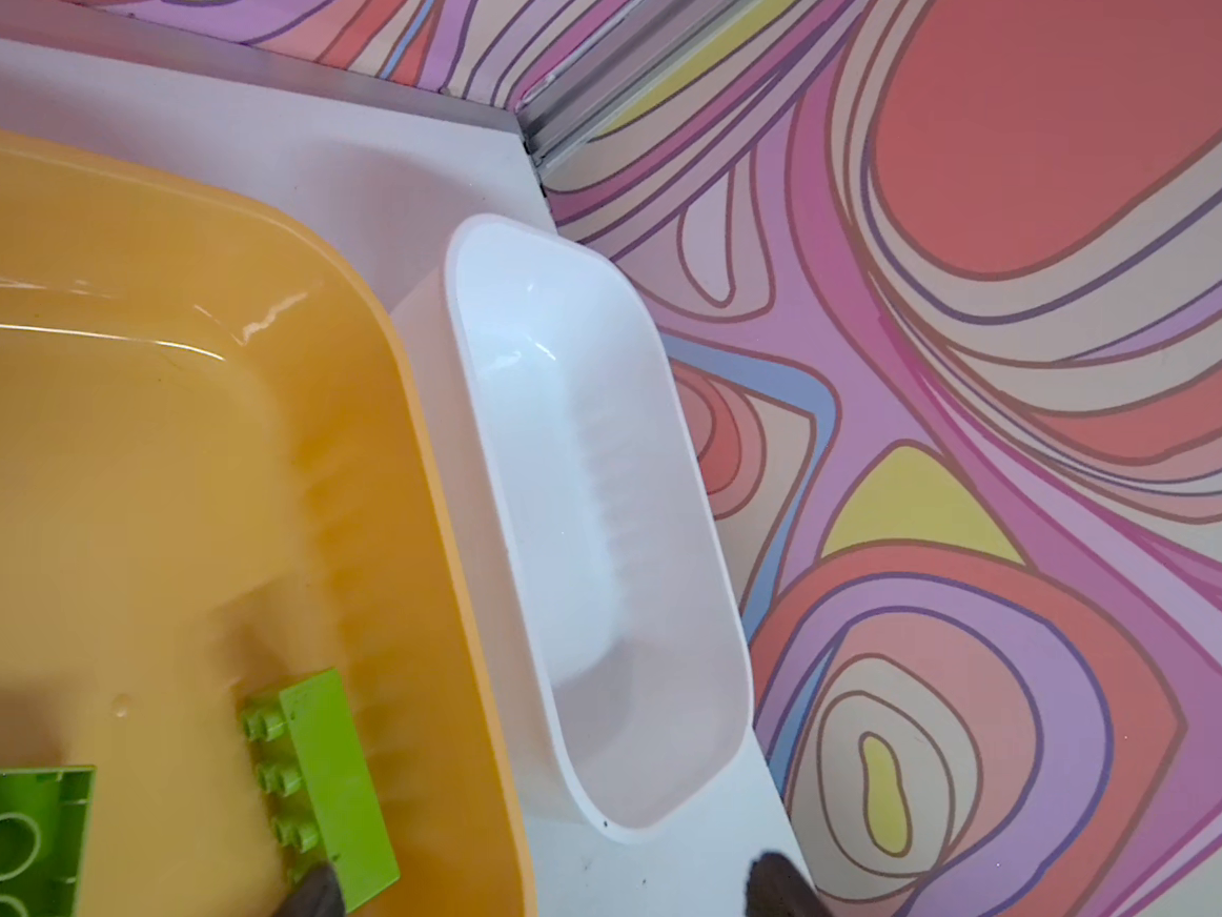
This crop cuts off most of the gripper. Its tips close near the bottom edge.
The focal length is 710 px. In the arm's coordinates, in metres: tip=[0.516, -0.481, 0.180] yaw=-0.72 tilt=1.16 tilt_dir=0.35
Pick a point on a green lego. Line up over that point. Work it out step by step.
Green lego: at (334, 779)
Spot straight below the gripper: (92, 904)
Offset right in the image ~ 0.048 m
Offset up in the image ~ 0.030 m
Image right, in the arm's axes = (cos(yaw), sin(yaw)) = (cos(-0.72), sin(-0.72)) = (0.752, -0.659)
Image up, in the arm's axes = (-sin(yaw), cos(yaw)) = (0.659, 0.752)
Move = offset right * image right + offset up * image up = 0.048 * (0.752, -0.659) + 0.030 * (0.659, 0.752) = (0.056, -0.009) m
Goal = tip + move = (0.516, -0.481) + (0.056, -0.009) = (0.572, -0.490) m
Length of the move = sqrt(0.056**2 + (-0.009)**2) = 0.057 m
Already lined up (within 0.02 m)? 0.057 >= 0.02, so no
